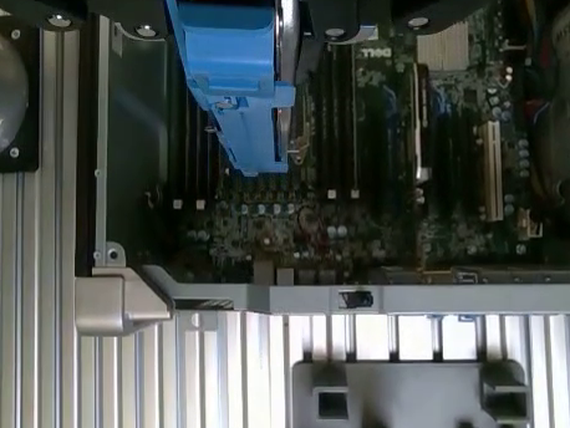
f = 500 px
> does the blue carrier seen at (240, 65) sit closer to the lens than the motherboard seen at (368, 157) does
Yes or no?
Yes.
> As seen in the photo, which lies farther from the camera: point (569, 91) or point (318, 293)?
Point (569, 91) sits farther back.
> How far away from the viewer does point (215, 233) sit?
44.9 centimetres or so.
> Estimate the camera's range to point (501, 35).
Approximately 44.0 centimetres.
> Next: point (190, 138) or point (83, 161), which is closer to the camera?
That's point (83, 161).
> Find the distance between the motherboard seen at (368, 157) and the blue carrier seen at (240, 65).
About 34.0 centimetres.
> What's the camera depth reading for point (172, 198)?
The camera is 44.7 centimetres from point (172, 198).
